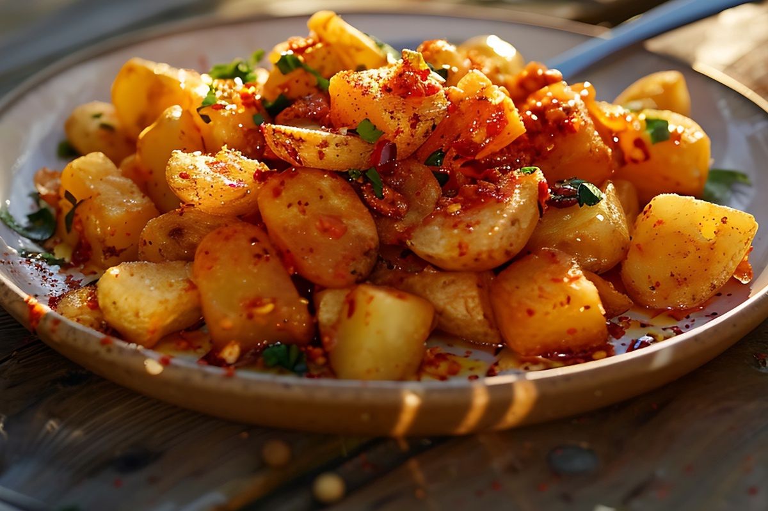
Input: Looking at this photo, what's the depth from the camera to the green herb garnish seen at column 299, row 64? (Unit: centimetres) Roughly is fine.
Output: I'd say 41 centimetres.
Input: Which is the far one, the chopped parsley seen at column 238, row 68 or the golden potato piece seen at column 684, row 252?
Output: I'd go with the chopped parsley.
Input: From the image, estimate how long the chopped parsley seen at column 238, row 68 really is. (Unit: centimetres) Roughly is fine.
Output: It measures roughly 2 centimetres.
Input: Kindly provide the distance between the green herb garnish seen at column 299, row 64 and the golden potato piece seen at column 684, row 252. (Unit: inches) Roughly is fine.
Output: Somewhere around 6 inches.
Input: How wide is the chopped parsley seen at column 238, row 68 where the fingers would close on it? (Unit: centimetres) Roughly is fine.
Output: It's about 1 centimetre across.
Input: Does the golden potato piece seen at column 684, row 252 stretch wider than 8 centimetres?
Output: No.
